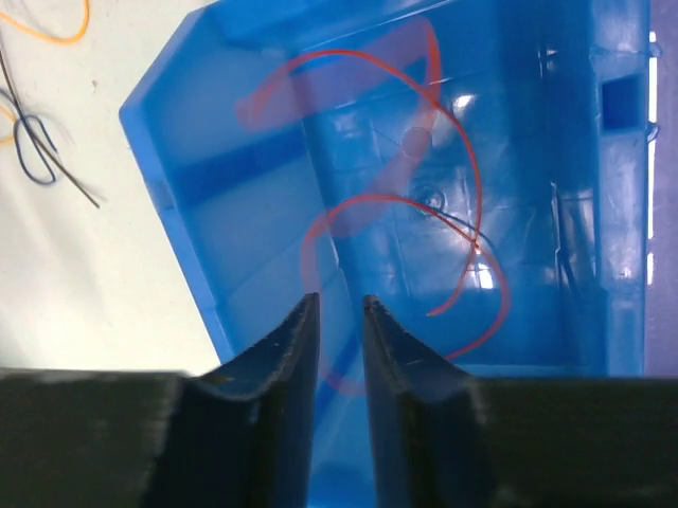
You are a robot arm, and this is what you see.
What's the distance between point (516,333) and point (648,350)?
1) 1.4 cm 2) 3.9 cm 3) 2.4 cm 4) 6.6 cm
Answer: 4
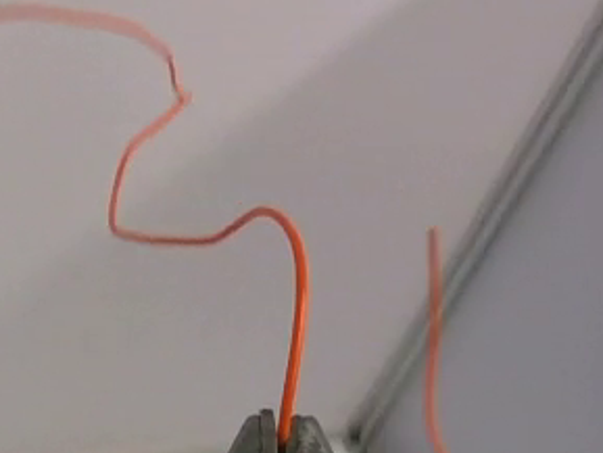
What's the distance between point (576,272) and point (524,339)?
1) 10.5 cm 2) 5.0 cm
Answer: 1
